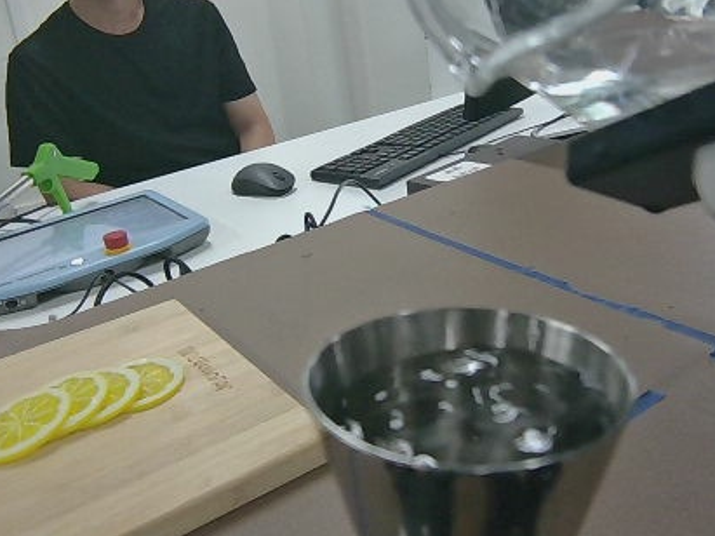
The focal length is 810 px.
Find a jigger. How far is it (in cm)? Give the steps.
Location: (468, 502)
Endpoints: (333, 470), (602, 470)
Span in the image = 602 - 333 = 269 px
Physical span: about 3.6 cm
Depth = focal length * physical span / span in the image = 810 * 3.6 / 269 = 10.8 cm
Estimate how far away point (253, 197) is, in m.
1.238
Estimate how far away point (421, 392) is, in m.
0.137
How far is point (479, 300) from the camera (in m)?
0.605
